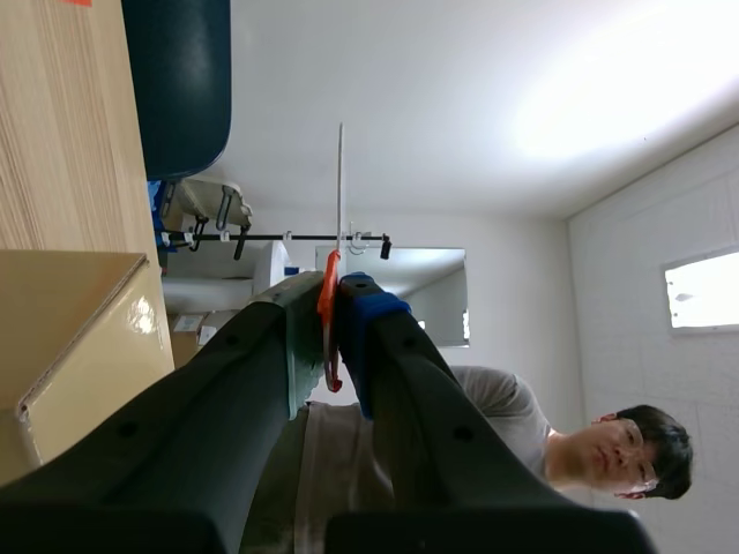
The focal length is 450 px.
Measured from the camera, the person at x=602, y=450 is 0.83 m away.
Between the spot at pixel x=440, y=247 and the spot at pixel x=365, y=377, the one closer to the camera is the spot at pixel x=365, y=377.
For the spot at pixel x=447, y=217 versus the spot at pixel x=457, y=38, the deeper object is the spot at pixel x=447, y=217.
The spot at pixel x=510, y=110 lies at roughly 1.63 m from the camera.
The spot at pixel x=562, y=83 is at a depth of 1.48 m.
